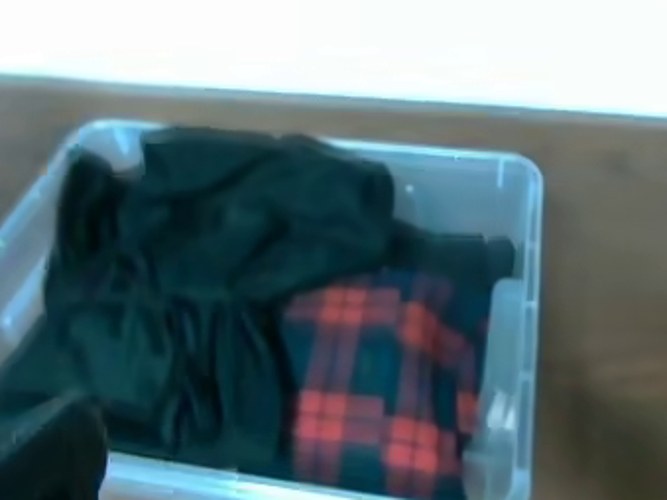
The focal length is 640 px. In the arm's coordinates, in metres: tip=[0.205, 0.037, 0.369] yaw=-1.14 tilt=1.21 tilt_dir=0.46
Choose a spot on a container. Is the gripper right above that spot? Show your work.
Container: pixel (514, 351)
Spot straight below the gripper: below the image
Offset right in the image ≈ 0.039 m
Offset up in the image ≈ 0.182 m
Image right, in the arm's axes = (cos(yaw), sin(yaw)) = (cos(-1.14), sin(-1.14)) = (0.418, -0.909)
Image up, in the arm's axes = (-sin(yaw), cos(yaw)) = (0.909, 0.418)
Move = offset right × image right + offset up × image up = 0.039 × (0.418, -0.909) + 0.182 × (0.909, 0.418) = (0.182, 0.041) m
New position = tip + move = (0.205, 0.037) + (0.182, 0.041) = (0.387, 0.078) m
Length of the move = √(0.182² + 0.041²) = 0.187 m
Lined up (within 0.02 m)? 0.187 ≥ 0.02, so no
